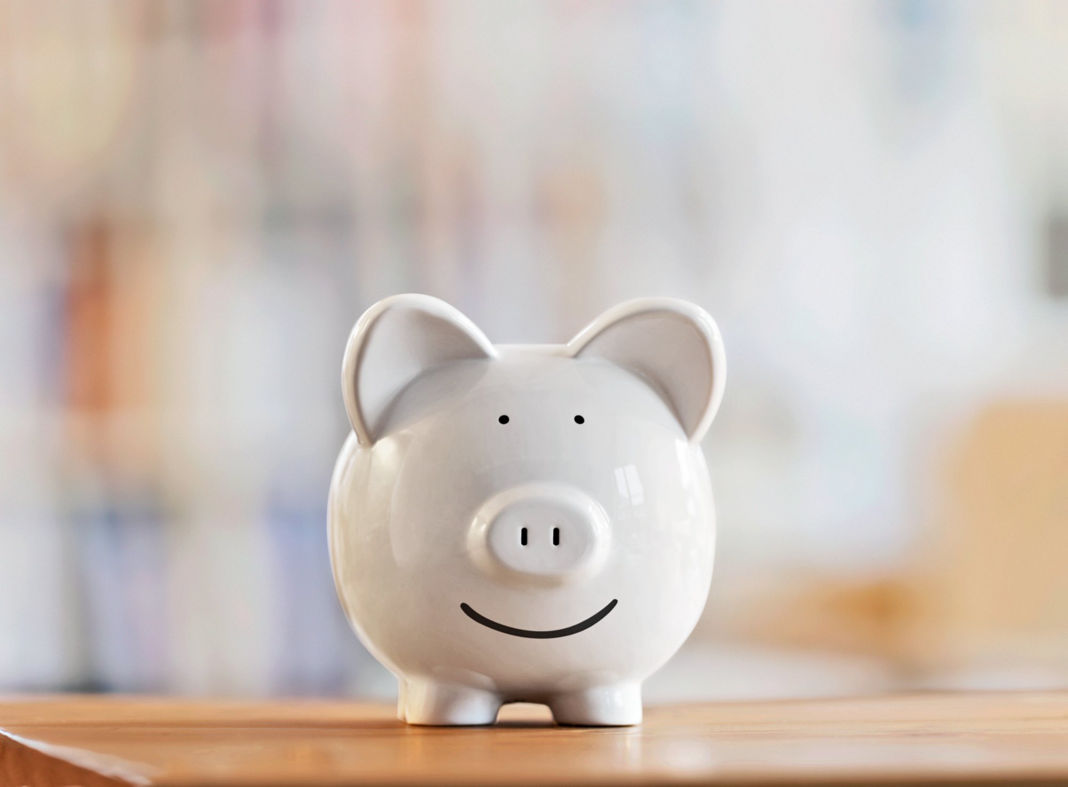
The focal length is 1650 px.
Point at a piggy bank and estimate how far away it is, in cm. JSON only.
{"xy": [524, 506], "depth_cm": 49.0}
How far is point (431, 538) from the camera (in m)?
0.498
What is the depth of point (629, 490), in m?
0.502
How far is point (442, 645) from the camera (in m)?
0.505
